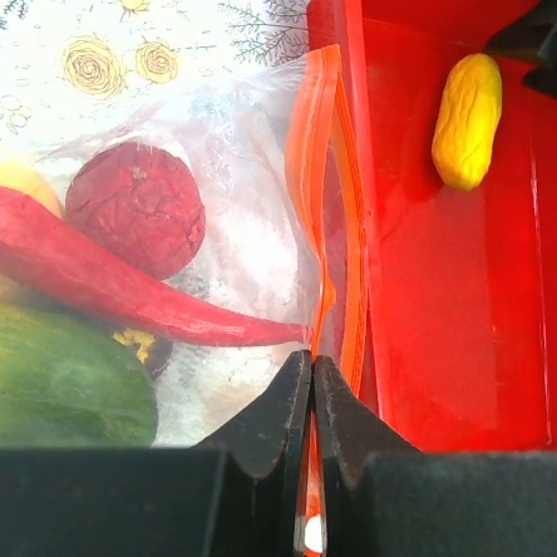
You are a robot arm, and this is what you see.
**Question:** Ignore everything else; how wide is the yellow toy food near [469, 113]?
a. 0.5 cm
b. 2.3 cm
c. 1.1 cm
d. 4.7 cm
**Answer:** d.

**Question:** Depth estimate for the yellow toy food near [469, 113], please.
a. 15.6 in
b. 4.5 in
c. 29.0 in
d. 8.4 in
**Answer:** a.

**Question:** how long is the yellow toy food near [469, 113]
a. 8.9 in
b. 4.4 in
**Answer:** b.

